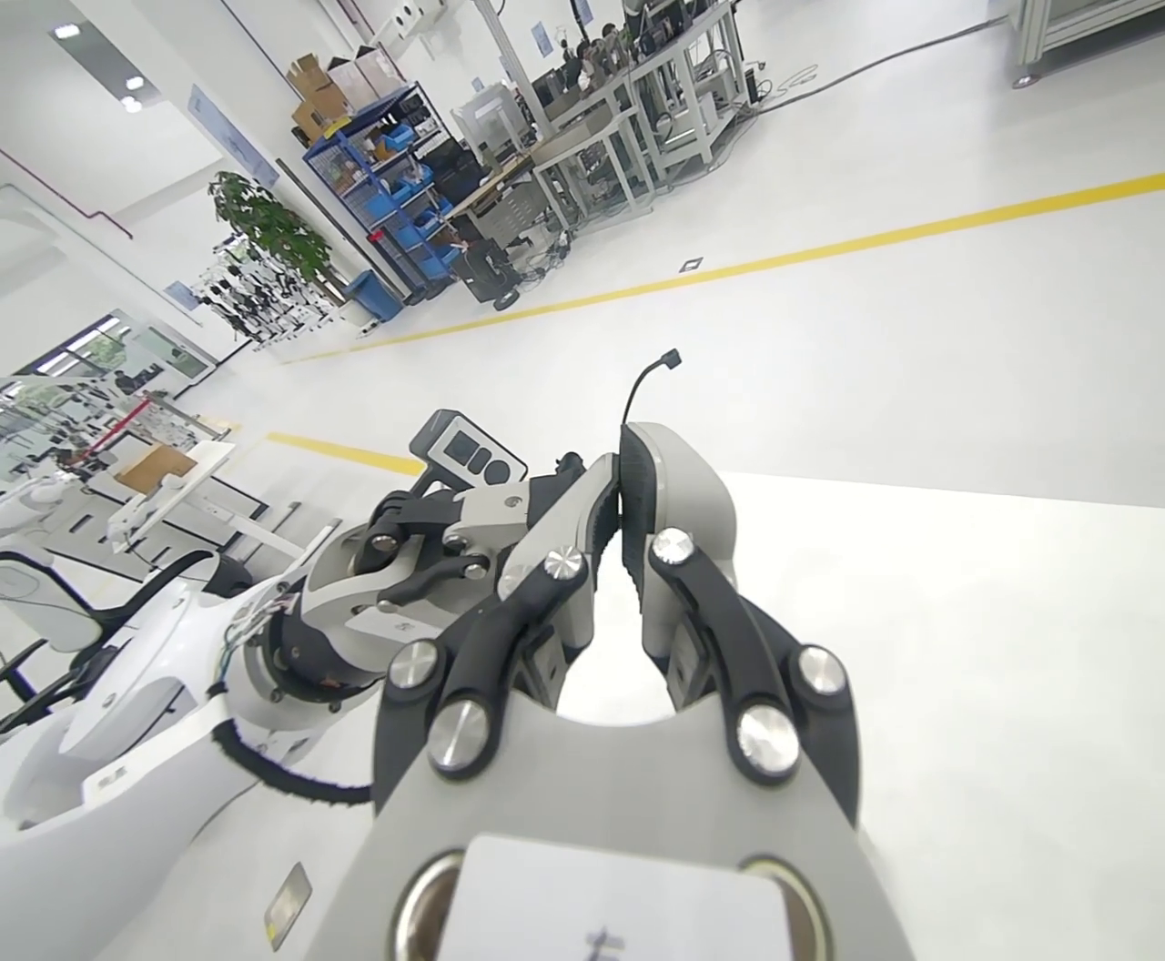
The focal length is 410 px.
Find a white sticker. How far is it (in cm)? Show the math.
Location: (528, 899)
Endpoints: (454, 898), (782, 898)
Apparent span = 782 − 454 = 328 px
Real span ≈ 3.4 cm
Depth = focal length × real span ÷ apparent span = 410 × 3.4 ÷ 328 = 4.2 cm
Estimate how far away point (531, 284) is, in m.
3.50
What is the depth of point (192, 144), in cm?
474.4
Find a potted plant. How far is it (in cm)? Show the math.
Location: (244, 205)
Endpoints: (266, 251), (294, 212)
Apparent span = √((294 − 266)² + (251 − 212)²) = 48 px
Real span ≈ 51.2 cm
Depth = focal length × real span ÷ apparent span = 410 × 51.2 ÷ 48 = 437.3 cm
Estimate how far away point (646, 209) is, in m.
3.35
